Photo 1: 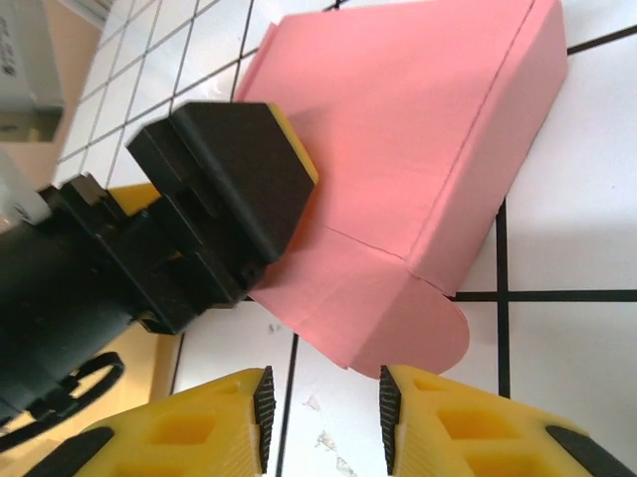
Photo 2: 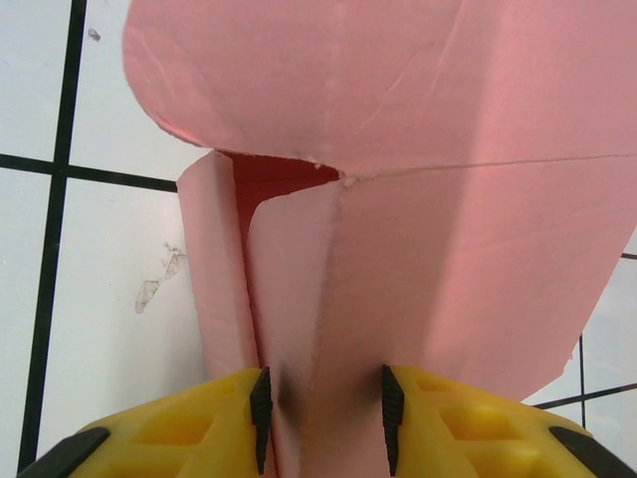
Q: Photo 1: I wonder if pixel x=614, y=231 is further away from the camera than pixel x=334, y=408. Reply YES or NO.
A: NO
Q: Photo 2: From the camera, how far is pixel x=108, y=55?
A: 4.9 inches
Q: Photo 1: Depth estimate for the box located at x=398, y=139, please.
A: 5.7 inches
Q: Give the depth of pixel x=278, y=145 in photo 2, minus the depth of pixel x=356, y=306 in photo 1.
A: -2.8 inches
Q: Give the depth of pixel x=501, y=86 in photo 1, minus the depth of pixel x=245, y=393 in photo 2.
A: 2.1 inches
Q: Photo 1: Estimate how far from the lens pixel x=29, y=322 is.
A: 4.7 inches
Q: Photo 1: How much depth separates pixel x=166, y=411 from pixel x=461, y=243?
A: 2.9 inches
